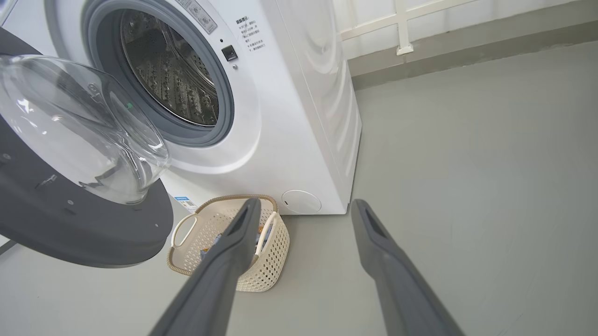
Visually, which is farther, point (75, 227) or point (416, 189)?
point (416, 189)

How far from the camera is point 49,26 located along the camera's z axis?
1.398 ft

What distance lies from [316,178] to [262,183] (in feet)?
0.49

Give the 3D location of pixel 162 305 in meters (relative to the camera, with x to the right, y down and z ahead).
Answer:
(-0.373, 0.381, 0.624)

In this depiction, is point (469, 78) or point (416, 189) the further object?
point (469, 78)

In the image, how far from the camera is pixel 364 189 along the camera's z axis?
2.159 feet

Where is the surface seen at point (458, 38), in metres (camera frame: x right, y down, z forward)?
(0.686, -0.552, 0.964)

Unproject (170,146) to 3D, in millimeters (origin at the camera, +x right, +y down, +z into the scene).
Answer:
(-337, -54, 612)

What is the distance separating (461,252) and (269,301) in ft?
1.37

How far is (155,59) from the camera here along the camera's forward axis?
0.59 meters

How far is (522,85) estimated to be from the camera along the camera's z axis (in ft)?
2.34

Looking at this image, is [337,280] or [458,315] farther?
[337,280]

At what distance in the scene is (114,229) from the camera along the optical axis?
12.00 inches

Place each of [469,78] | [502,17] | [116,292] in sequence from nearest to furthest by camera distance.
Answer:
[116,292], [469,78], [502,17]

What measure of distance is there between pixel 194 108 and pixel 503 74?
1.03 meters

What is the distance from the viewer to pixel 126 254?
1.007 feet

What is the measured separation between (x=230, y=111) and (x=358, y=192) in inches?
15.90

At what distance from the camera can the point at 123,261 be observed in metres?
0.30

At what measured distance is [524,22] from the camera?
85.7 centimetres

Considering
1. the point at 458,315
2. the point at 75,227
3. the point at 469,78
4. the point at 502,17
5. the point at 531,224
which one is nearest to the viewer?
the point at 75,227

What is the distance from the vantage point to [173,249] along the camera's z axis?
57.4 centimetres

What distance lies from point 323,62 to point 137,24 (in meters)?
0.45

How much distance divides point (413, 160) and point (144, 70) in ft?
2.49
